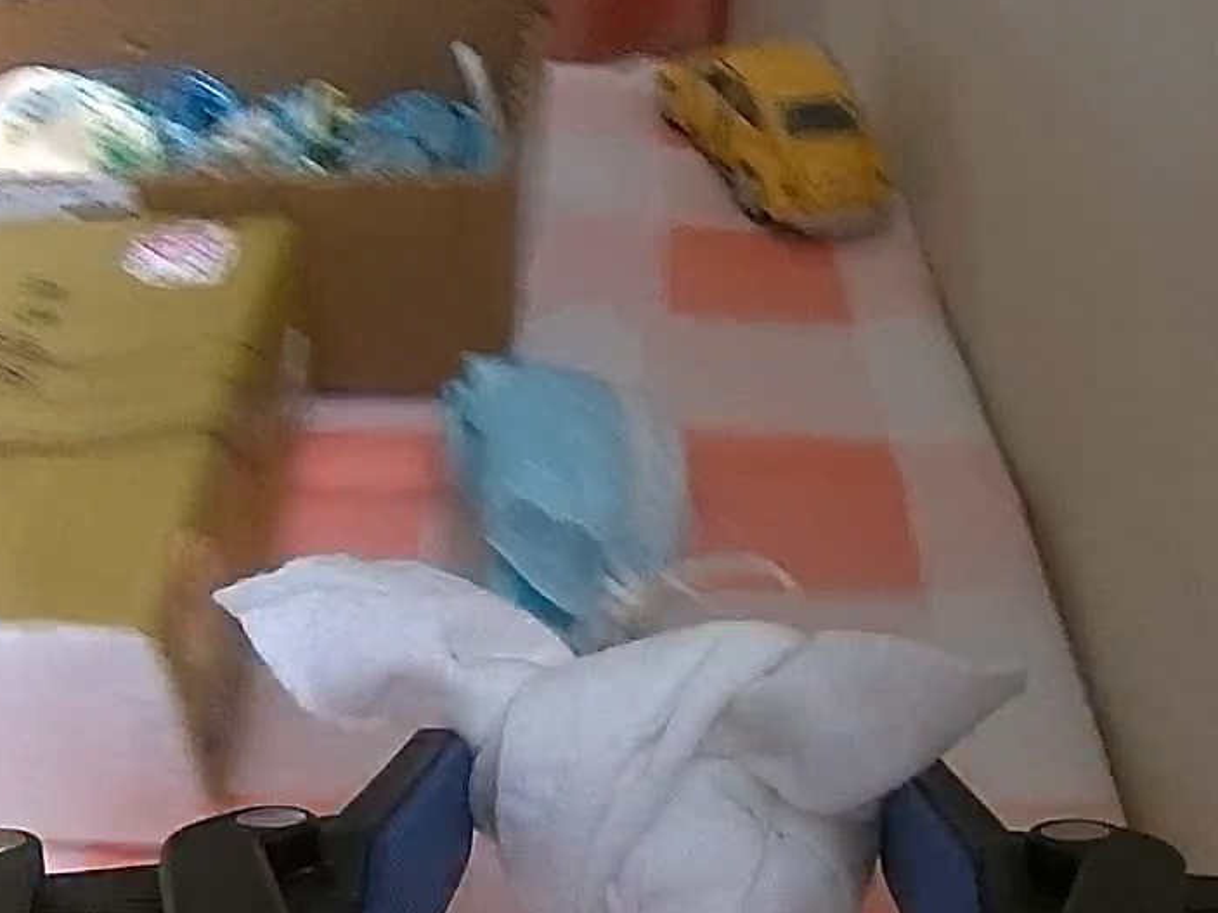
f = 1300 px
- the yellow toy car - width: 5.2 cm
- point-to-point distance the yellow toy car at 775,120–the box at 409,269: 15.4 cm
- measured depth of the box at 409,269: 30.1 cm
